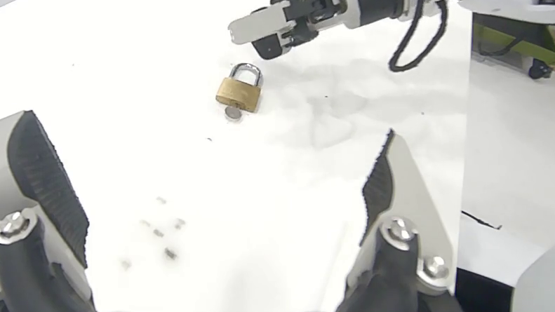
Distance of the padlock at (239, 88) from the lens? 35 cm.
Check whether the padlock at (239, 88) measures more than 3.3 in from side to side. No.
